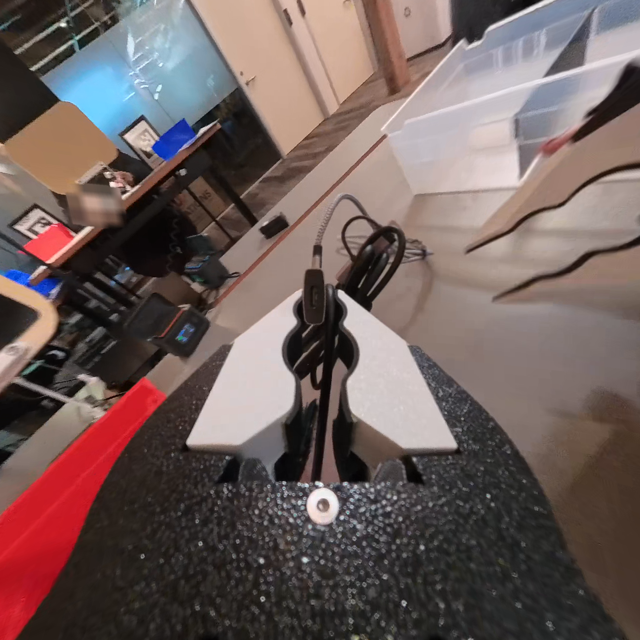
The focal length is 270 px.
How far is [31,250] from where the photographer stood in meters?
1.442

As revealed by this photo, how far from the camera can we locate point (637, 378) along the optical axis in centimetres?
16.2

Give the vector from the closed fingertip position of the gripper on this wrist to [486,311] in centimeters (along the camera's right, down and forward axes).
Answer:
(14.5, 0.8, 8.3)

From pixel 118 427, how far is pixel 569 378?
0.366m

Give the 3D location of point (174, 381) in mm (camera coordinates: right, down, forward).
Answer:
(-225, 95, 416)

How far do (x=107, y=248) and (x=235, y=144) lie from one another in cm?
287.5

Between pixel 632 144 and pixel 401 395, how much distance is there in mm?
150

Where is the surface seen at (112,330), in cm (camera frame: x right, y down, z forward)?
(-41.4, 2.2, 53.7)

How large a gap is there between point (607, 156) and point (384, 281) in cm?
11.4

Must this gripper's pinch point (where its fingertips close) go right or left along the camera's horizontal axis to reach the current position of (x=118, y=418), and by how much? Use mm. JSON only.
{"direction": "left", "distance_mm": 187}

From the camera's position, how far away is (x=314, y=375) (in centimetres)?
21.0

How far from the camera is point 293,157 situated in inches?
143.48

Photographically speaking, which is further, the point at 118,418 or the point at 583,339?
the point at 118,418

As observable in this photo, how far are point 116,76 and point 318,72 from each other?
8.057 ft

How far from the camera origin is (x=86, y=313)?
1.670 metres

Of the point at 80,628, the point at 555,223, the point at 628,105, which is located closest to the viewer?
the point at 80,628

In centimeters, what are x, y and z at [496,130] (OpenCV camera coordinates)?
(17.6, -18.8, 26.6)

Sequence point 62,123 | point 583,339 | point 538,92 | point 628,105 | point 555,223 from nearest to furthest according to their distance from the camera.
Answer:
point 628,105 < point 583,339 < point 538,92 < point 555,223 < point 62,123

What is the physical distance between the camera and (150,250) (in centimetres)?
172.2

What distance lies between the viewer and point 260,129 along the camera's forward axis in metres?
3.617

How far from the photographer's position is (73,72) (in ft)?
8.298

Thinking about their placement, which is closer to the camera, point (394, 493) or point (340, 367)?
point (394, 493)

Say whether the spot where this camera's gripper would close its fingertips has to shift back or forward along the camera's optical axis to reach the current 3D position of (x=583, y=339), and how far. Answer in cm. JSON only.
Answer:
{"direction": "forward", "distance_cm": 3.6}

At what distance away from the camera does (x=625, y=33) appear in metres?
0.295

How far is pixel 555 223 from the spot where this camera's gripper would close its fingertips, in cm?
25.5

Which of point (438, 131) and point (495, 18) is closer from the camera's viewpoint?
point (438, 131)

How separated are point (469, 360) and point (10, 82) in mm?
1707
